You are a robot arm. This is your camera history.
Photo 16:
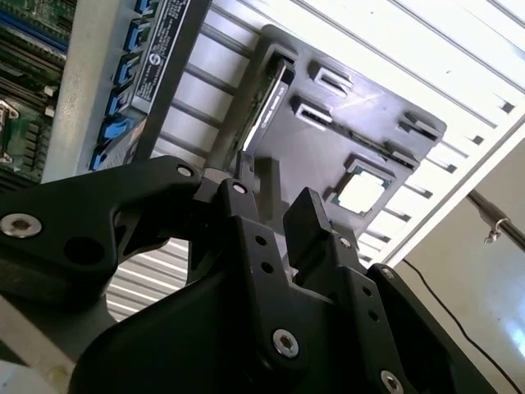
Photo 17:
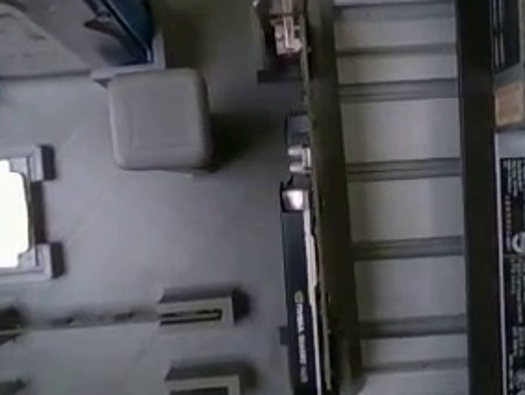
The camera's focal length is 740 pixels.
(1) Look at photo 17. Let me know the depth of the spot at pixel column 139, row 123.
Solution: Approx. 21.9cm
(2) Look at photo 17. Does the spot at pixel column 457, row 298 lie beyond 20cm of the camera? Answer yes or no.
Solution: Yes
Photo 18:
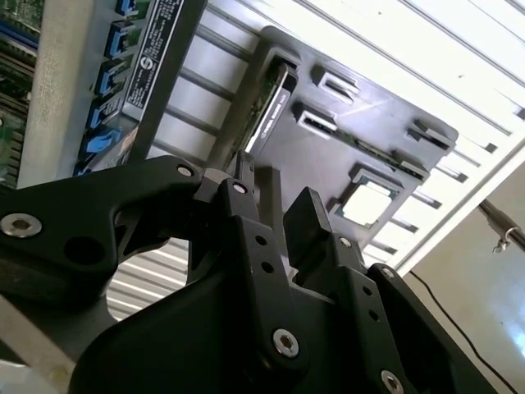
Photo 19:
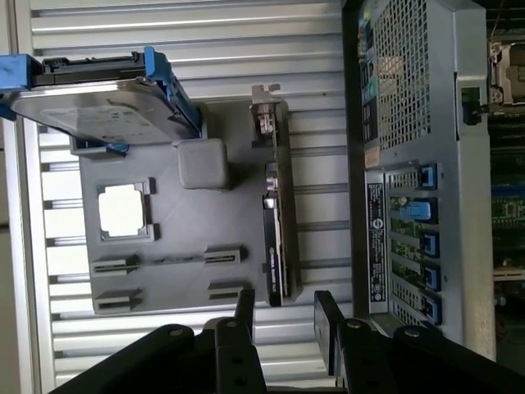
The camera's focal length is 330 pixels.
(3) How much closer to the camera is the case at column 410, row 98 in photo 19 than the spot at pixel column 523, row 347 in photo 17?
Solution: 12.3cm
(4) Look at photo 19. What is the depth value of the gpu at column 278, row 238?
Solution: Approx. 26.0cm
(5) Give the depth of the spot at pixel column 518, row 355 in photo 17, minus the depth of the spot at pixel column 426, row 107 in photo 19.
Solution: 14.6cm
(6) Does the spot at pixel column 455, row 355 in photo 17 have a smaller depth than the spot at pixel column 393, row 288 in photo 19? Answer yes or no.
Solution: No
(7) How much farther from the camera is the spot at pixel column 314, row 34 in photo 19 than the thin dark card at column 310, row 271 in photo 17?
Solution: 5.3cm
